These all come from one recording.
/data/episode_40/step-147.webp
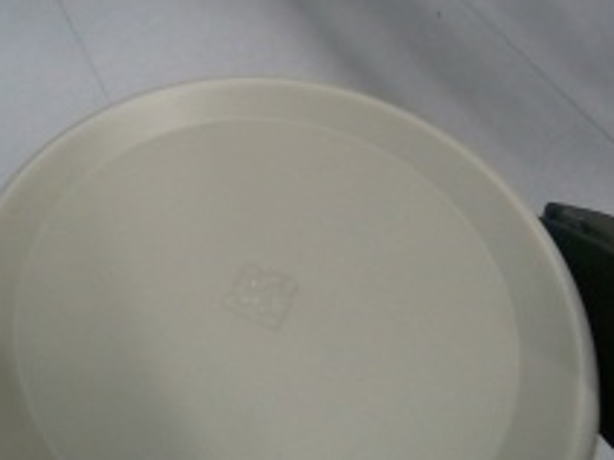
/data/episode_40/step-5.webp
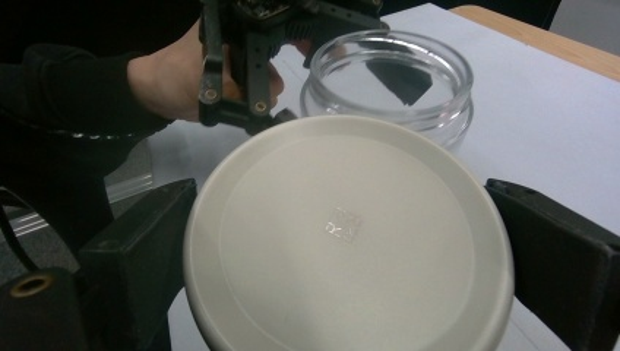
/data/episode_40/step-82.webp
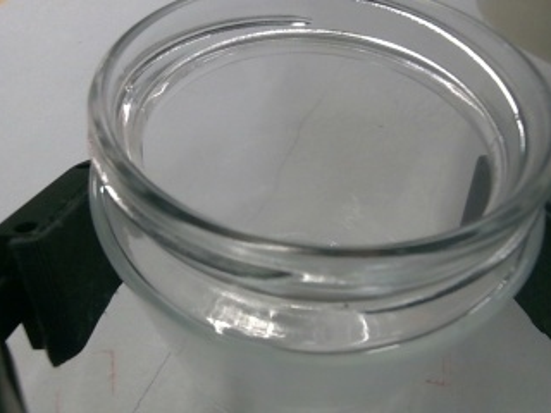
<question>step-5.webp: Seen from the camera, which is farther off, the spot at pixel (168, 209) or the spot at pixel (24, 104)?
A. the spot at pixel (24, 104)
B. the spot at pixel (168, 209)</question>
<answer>A.</answer>
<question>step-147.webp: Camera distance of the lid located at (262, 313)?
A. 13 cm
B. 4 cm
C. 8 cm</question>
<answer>C.</answer>
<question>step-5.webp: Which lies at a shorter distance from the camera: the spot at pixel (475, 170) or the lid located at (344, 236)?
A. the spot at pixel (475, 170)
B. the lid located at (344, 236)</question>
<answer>B.</answer>
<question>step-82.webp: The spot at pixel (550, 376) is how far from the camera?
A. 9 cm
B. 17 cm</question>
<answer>B.</answer>
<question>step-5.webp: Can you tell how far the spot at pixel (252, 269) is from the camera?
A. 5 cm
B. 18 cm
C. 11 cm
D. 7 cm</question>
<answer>D.</answer>
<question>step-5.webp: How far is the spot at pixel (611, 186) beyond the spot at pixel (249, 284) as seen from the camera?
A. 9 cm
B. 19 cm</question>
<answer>B.</answer>
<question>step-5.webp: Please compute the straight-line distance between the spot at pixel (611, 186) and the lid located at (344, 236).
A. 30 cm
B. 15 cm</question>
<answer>A.</answer>
